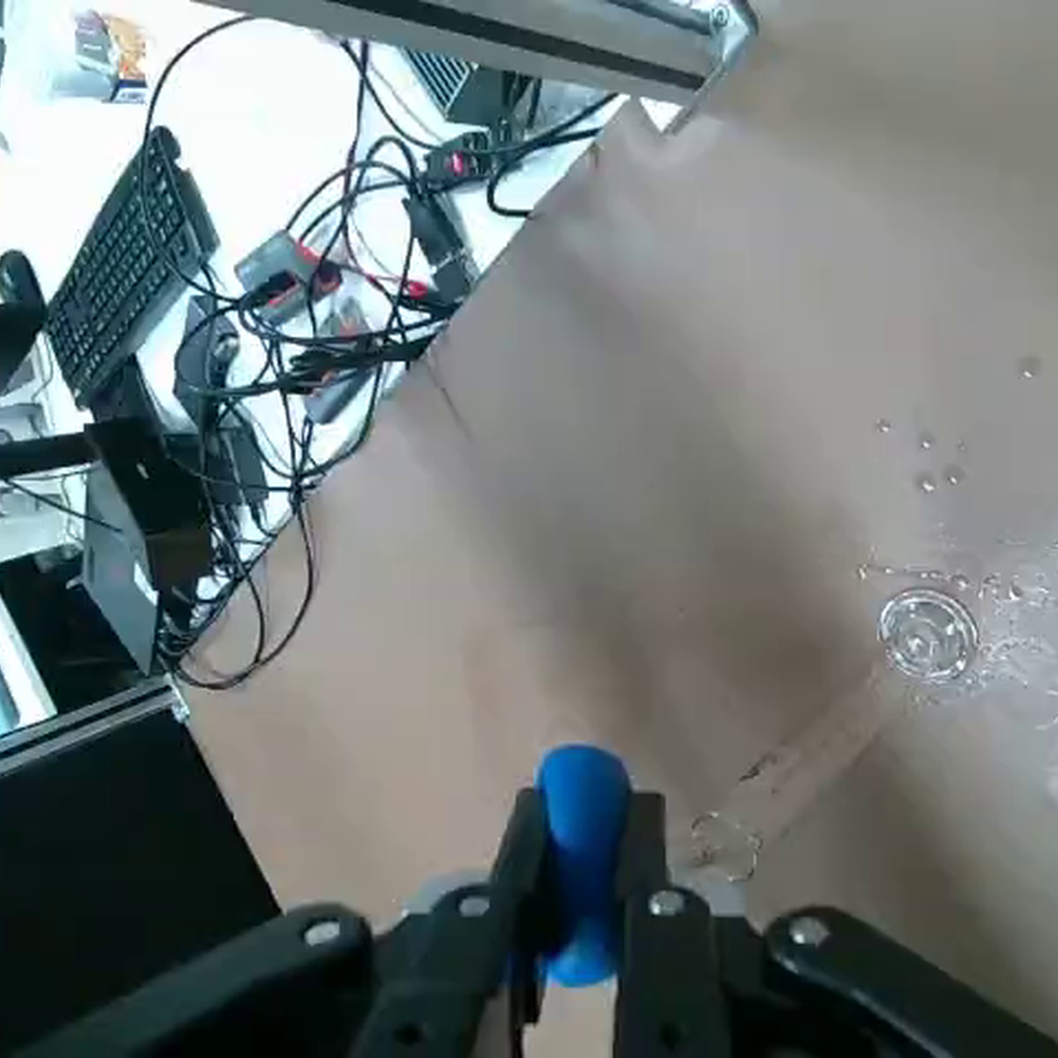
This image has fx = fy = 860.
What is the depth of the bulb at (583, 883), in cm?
13.3
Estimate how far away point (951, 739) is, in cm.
52.7
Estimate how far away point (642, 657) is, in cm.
66.3
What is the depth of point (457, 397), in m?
0.711
